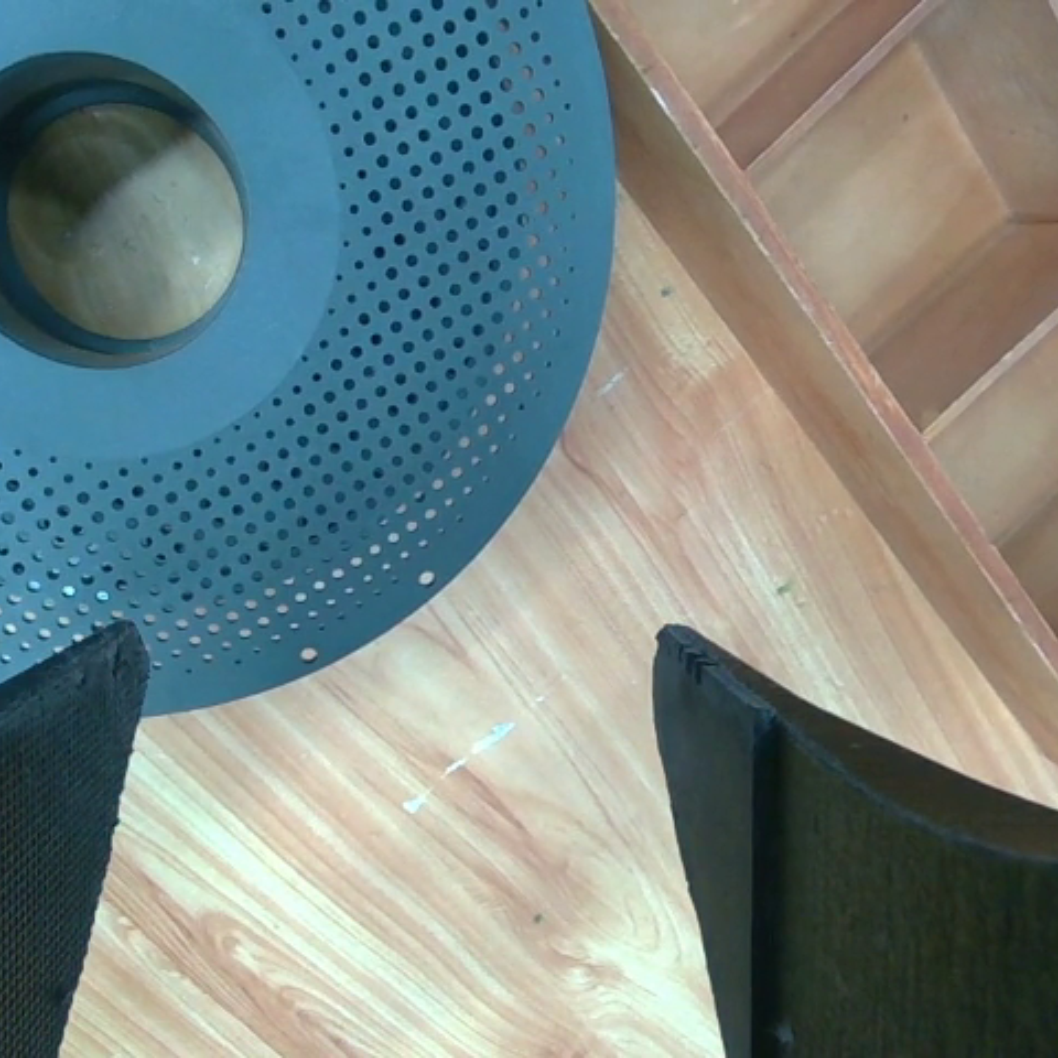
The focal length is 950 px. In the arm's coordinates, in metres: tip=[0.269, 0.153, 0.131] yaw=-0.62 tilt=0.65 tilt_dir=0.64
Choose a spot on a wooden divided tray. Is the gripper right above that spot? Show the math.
Wooden divided tray: pixel (918, 166)
Going straight down, the gripper lands at: (355, 557)
Gap right in the image ≈ 0.172 m
Gap up in the image ≈ 0.088 m
Image right, in the arm's axes = (cos(yaw), sin(yaw)) = (cos(-0.62), sin(-0.62)) = (0.814, -0.581)
Image up, in the arm's axes = (-sin(yaw), cos(yaw)) = (0.581, 0.814)
Move = gap right * image right + gap up * image up = 0.172 * (0.814, -0.581) + 0.088 * (0.581, 0.814) = (0.191, -0.028) m
New position = tip + move = (0.269, 0.153) + (0.191, -0.028) = (0.460, 0.125) m
Length of the move = sqrt(0.191^2 + (-0.028)^2) = 0.193 m
Lined up (within 0.02 m)? 0.193 >= 0.02, so no
